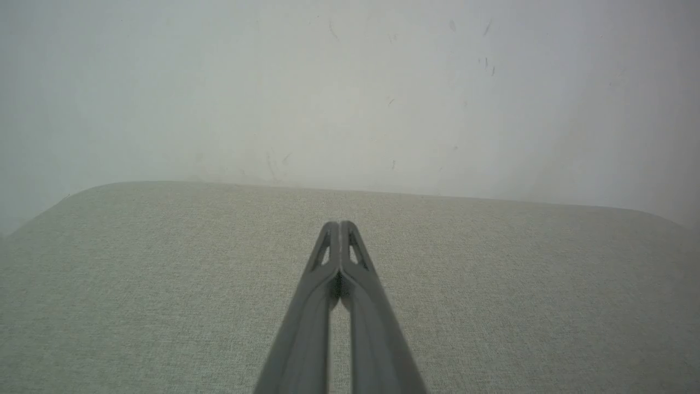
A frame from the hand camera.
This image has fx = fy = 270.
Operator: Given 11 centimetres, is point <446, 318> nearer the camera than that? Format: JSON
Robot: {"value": false}
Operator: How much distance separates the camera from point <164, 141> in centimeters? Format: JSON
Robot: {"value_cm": 54.1}
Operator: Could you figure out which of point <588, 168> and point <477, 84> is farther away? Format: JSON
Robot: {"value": "point <588, 168>"}
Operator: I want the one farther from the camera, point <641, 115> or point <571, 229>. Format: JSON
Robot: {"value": "point <641, 115>"}
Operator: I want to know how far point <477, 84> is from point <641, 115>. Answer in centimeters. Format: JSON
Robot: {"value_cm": 38.6}
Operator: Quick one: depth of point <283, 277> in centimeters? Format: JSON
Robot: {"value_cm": 25.5}
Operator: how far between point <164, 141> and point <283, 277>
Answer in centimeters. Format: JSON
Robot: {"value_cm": 45.9}
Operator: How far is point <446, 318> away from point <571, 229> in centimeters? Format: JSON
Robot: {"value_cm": 28.4}
